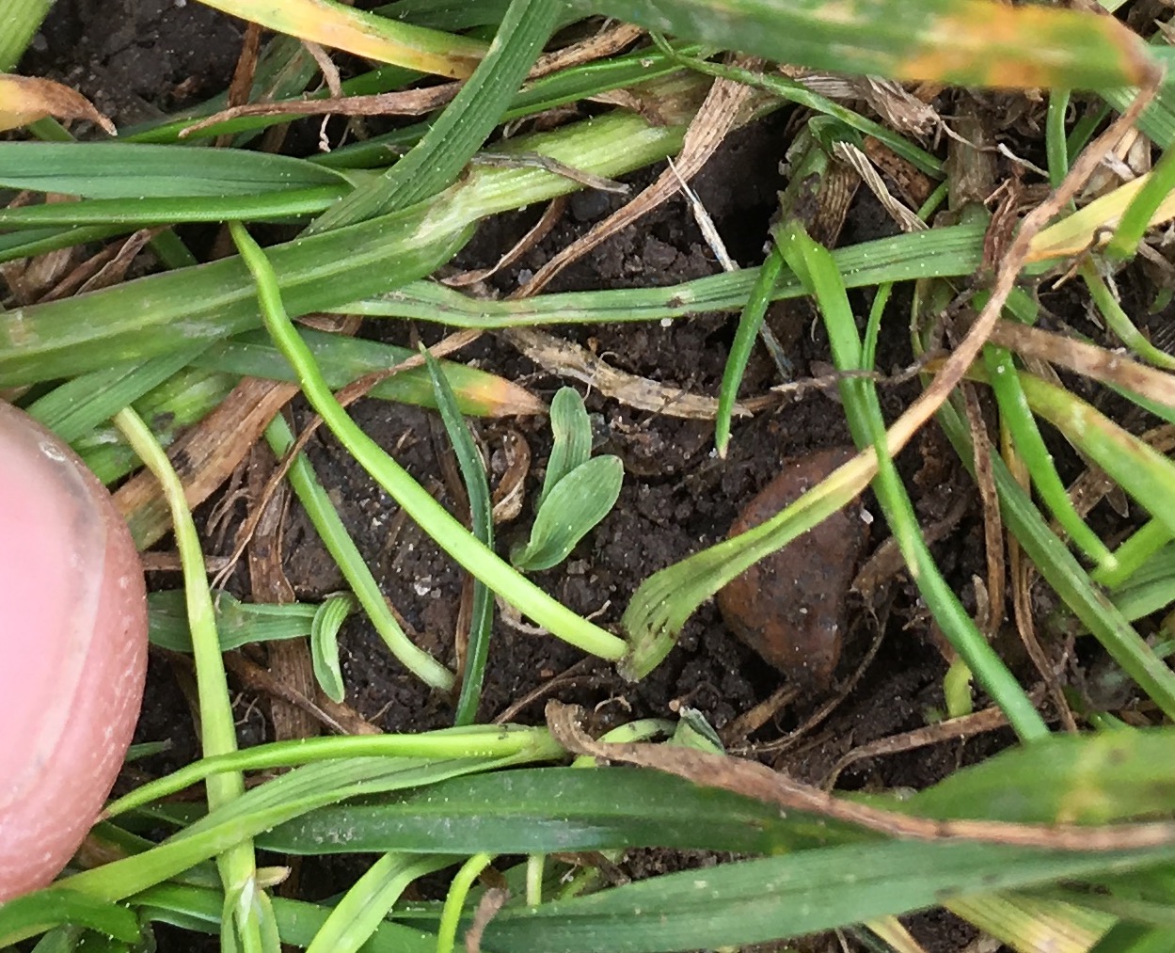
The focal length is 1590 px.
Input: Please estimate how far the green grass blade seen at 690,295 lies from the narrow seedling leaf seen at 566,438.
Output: 0.008 m.
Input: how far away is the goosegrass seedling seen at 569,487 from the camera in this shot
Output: 0.067 m.
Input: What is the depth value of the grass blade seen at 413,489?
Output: 0.064 m.
